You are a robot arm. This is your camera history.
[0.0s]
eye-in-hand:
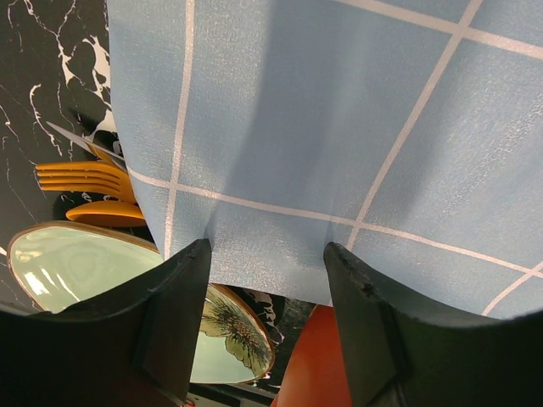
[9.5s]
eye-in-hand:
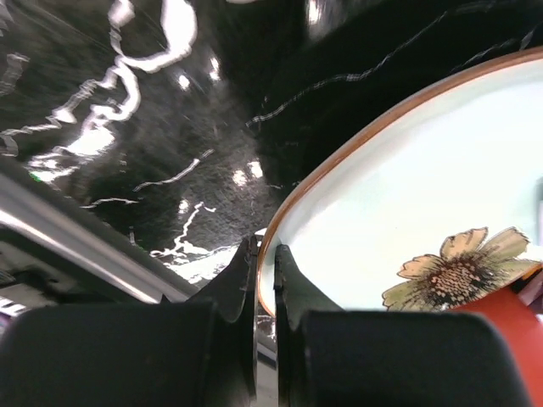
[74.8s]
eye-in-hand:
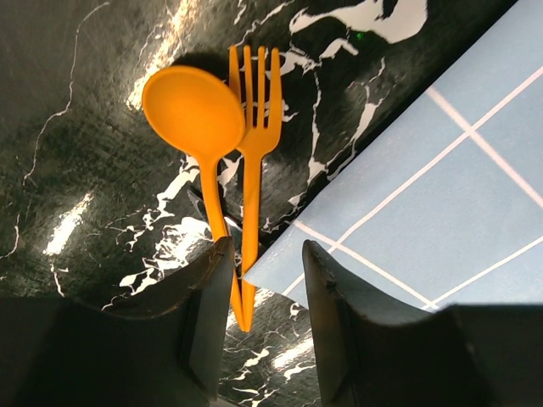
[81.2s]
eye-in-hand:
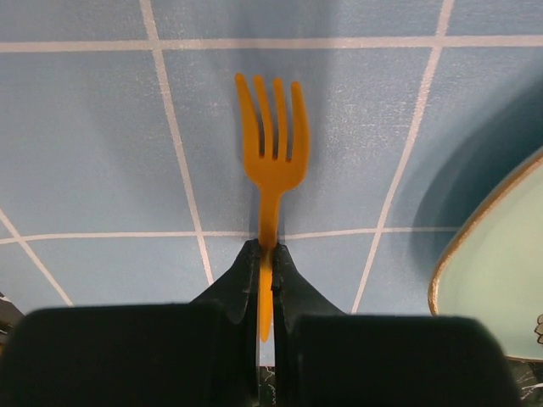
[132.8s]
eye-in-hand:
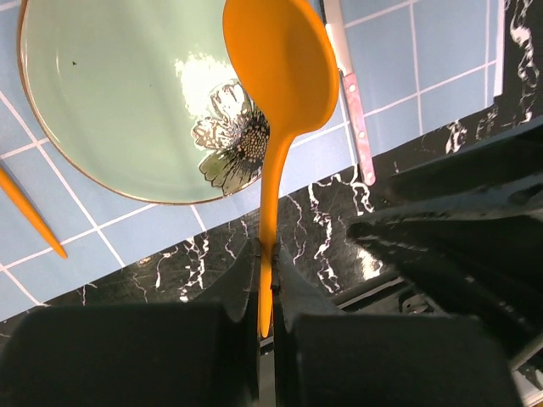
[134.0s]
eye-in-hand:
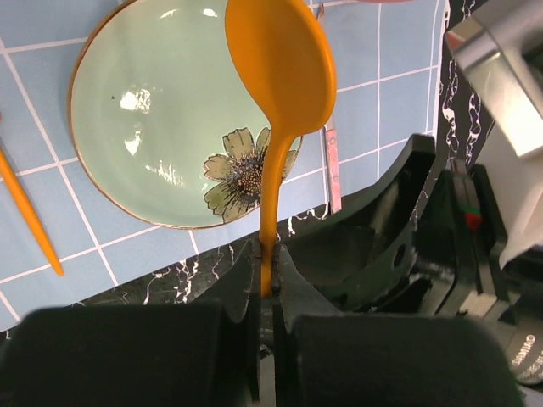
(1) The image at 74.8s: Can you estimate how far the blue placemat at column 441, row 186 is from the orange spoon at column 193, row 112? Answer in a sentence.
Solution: Going straight from the orange spoon at column 193, row 112 to the blue placemat at column 441, row 186 covers 4.7 in.
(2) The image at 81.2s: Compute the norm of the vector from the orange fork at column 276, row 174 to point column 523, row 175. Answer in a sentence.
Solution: The actual distance between the orange fork at column 276, row 174 and point column 523, row 175 is close to 3.1 in.
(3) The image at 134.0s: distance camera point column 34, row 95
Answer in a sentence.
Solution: The distance between the lens and point column 34, row 95 is 9.3 in.
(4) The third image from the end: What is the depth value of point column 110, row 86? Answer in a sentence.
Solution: Point column 110, row 86 sits 4.1 in from the camera.
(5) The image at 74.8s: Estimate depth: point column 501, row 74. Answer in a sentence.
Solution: From the lens, point column 501, row 74 is about 5.0 in away.
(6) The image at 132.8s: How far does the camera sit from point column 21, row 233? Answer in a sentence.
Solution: Along the camera's viewing axis, point column 21, row 233 is 10.6 in out.
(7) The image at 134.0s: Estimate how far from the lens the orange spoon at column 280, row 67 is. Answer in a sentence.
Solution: The distance between the camera and the orange spoon at column 280, row 67 comes out to 3.5 in.
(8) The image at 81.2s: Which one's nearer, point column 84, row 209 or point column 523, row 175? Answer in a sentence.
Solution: Looking at point column 84, row 209 and point column 523, row 175, what sits nearer the lens is point column 523, row 175.
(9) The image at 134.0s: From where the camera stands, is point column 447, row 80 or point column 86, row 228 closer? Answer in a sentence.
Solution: Out of point column 447, row 80 and point column 86, row 228, closest to the camera is point column 86, row 228.
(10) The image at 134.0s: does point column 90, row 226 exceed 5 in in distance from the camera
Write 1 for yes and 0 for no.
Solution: 1
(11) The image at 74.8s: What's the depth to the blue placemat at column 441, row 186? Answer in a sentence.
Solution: The blue placemat at column 441, row 186 appears at a camera distance of 6.2 in.
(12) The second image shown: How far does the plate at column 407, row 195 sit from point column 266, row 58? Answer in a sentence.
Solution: The actual distance between point column 266, row 58 and the plate at column 407, row 195 is close to 3.4 in.
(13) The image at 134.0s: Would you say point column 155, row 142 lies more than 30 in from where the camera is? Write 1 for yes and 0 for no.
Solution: 0
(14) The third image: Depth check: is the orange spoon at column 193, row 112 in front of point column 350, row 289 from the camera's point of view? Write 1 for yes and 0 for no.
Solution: 0
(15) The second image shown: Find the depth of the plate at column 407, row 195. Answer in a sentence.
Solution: The estimated depth of the plate at column 407, row 195 from the camera is 6.0 in.
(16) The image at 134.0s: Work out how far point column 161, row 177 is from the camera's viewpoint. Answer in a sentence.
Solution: Point column 161, row 177 is at a depth of 11.5 in.
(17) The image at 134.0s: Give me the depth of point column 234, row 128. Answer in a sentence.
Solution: The distance from the camera to point column 234, row 128 is 12.2 in.
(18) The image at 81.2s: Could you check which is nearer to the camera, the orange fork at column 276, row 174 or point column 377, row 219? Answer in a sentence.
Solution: For the orange fork at column 276, row 174 versus point column 377, row 219, closer to the camera is the orange fork at column 276, row 174.
